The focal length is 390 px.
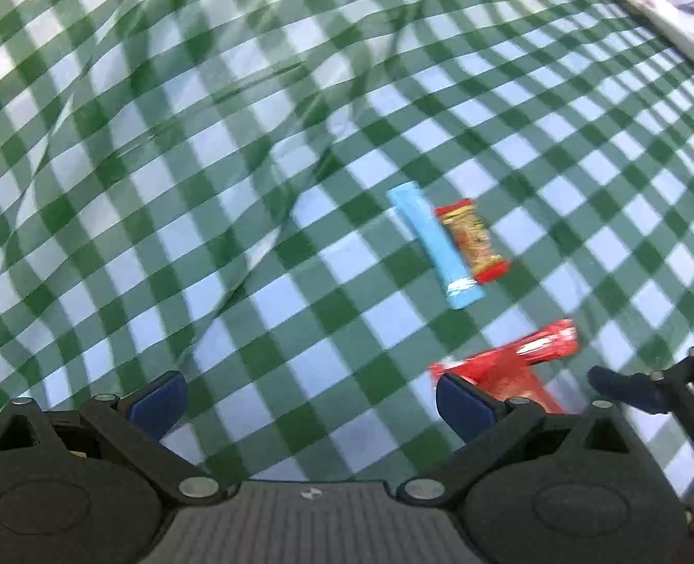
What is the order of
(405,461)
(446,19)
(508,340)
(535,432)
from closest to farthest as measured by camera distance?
(535,432) < (405,461) < (508,340) < (446,19)

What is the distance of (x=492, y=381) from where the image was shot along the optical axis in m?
0.205

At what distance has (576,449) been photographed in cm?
6.6

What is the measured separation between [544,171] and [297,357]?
24.1 cm

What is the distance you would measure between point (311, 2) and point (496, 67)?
0.651 feet

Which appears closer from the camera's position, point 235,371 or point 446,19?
point 235,371

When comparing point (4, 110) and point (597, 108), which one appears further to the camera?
point (597, 108)

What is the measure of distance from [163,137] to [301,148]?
11.6cm

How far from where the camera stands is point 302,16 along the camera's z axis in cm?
28.4

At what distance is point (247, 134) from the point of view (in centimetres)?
29.2

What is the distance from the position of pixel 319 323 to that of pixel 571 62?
39.9 cm

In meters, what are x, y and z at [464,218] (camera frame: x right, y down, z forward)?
(0.086, -0.046, 0.267)

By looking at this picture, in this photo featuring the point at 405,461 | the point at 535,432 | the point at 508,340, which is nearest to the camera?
the point at 535,432

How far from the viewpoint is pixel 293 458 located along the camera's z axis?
0.720 ft

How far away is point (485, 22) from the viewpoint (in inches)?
13.93

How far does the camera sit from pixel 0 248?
0.877 ft

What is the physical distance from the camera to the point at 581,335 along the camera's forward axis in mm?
219

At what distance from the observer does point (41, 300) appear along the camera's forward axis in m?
0.253

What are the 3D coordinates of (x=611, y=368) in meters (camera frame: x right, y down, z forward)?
(0.175, 0.055, 0.204)

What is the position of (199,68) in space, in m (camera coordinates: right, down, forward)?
(-0.120, -0.180, 0.269)

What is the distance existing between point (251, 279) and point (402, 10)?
286mm

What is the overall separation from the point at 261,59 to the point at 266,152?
89 millimetres

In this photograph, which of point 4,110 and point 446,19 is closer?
point 4,110
